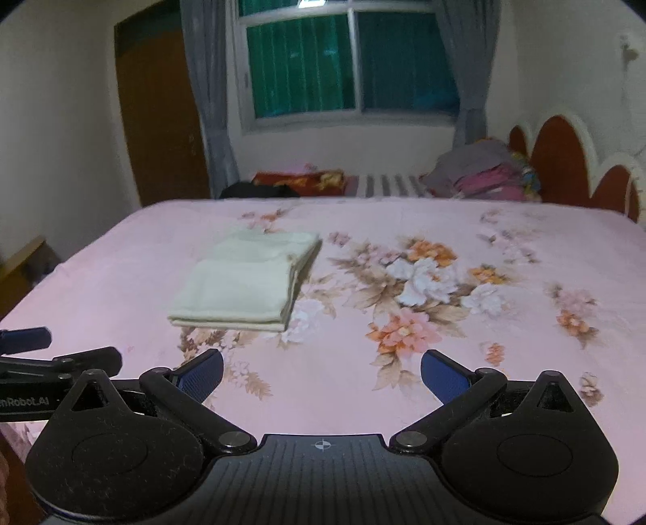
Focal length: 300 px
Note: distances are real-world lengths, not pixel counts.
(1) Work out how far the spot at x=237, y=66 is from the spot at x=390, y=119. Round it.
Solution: Around 121 cm
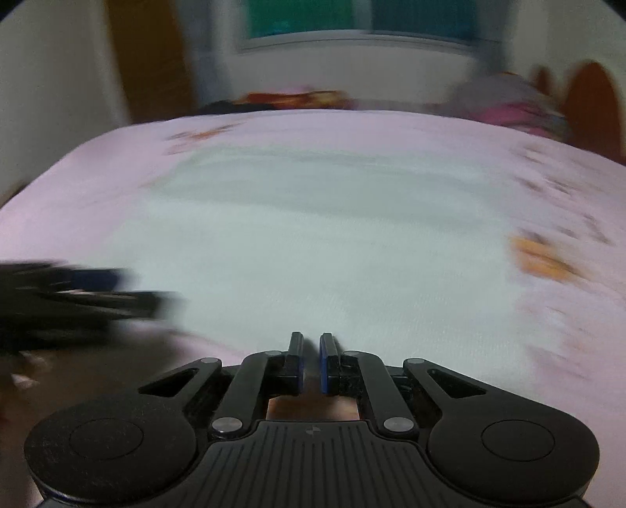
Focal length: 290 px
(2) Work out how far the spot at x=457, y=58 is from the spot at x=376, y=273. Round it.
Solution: Around 189 cm
